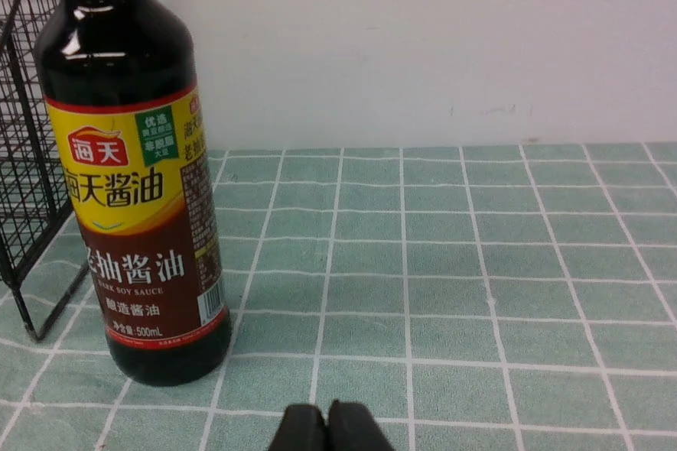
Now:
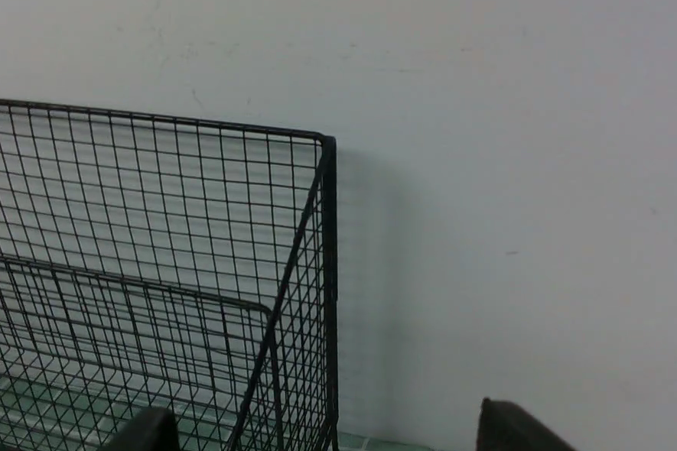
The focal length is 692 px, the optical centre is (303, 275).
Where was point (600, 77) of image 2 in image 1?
out of view
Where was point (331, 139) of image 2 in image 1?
out of view
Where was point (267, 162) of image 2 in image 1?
out of view
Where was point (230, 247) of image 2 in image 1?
out of view
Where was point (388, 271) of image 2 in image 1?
out of view
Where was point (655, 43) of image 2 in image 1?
out of view
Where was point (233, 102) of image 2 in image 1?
out of view
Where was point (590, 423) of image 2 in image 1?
[331, 91]
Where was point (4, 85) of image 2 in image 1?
out of view
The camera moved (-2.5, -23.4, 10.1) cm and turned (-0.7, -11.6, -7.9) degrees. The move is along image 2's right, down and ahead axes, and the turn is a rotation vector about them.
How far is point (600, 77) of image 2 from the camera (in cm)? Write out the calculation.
Match in image 1: out of view, so can't triangulate
Depth by eye ≈ 30.5 cm
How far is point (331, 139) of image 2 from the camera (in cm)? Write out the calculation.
Match in image 1: out of view, so can't triangulate
Depth by eye ≈ 34.7 cm
